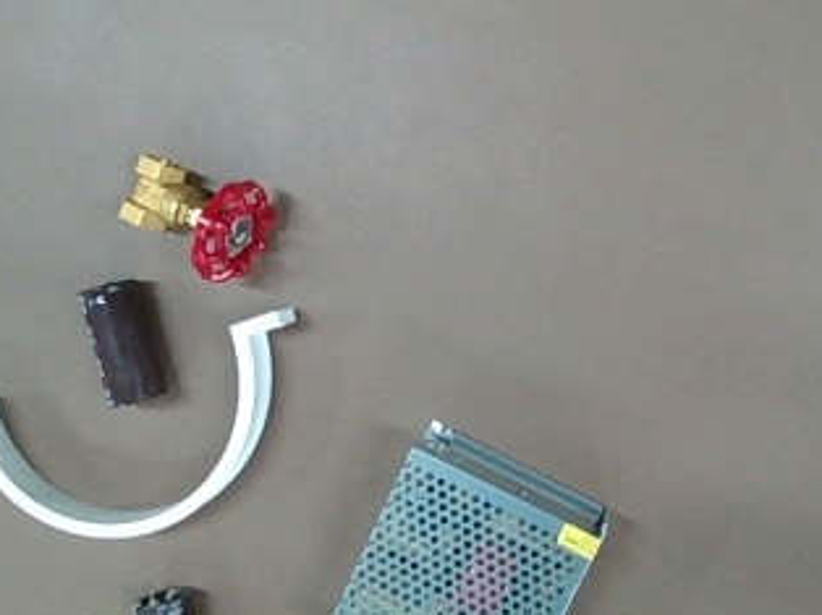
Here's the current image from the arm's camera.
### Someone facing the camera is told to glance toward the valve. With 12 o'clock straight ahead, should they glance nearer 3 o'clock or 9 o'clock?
3 o'clock

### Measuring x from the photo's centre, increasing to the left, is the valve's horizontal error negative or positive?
positive

